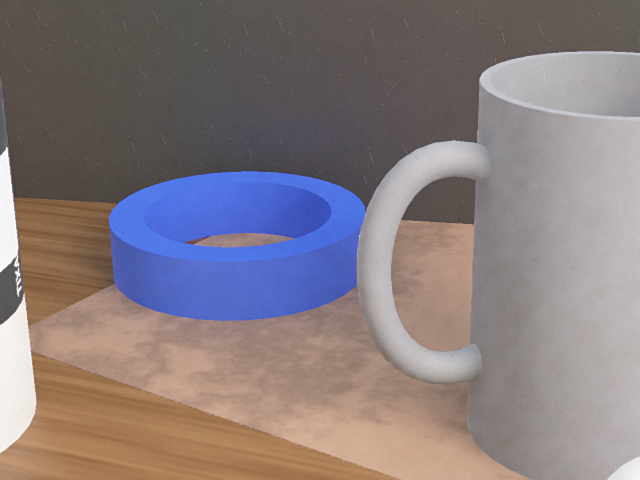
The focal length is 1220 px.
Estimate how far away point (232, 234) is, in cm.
53.9
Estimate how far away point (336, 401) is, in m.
0.399
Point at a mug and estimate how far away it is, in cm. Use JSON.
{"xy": [535, 265], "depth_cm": 33.2}
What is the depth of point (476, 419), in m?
0.372
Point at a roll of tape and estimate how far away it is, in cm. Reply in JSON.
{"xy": [236, 270], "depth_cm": 45.0}
